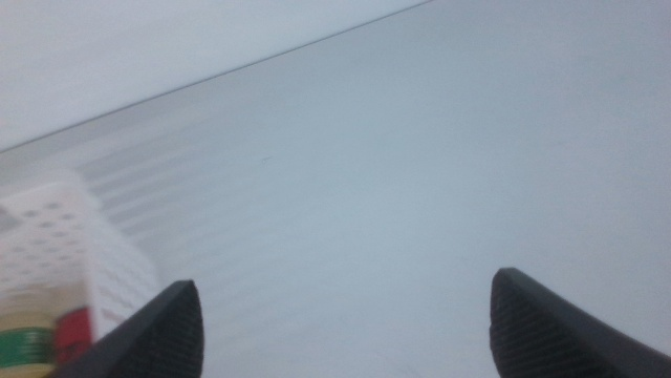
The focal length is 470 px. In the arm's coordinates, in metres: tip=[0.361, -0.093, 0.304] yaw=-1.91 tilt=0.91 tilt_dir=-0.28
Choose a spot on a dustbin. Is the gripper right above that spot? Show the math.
Dustbin: pixel (47, 247)
Spot straight below the gripper: below the image
Offset right in the image ~ -0.229 m
Offset up in the image ~ 0.108 m
Image right, in the arm's axes = (cos(yaw), sin(yaw)) = (cos(-1.91), sin(-1.91)) = (-0.333, -0.943)
Image up, in the arm's axes = (-sin(yaw), cos(yaw)) = (0.943, -0.333)
Move = offset right * image right + offset up * image up = -0.229 * (-0.333, -0.943) + 0.108 * (0.943, -0.333) = (0.178, 0.180) m
Goal = tip + move = (0.361, -0.093) + (0.178, 0.180) = (0.539, 0.087) m
Distance to move = sqrt(0.178**2 + 0.180**2) = 0.253 m
Lined up (within 0.02 m)? 0.253 >= 0.02, so no
